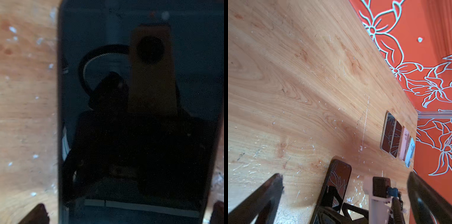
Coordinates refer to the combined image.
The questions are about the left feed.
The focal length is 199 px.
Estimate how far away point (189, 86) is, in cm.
9.1
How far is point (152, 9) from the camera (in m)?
0.09
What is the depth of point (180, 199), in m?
0.10
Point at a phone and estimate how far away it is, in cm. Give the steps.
Pixel: (145, 111)
Edges: (57, 131), (217, 141)
Size in the image = sqrt((217 - 57)^2 + (141 - 131)^2) = 160 px
Actual size: about 8.0 cm
Depth = focal length * actual size / size in the image = 199 * 8.0 / 160 = 9.9 cm
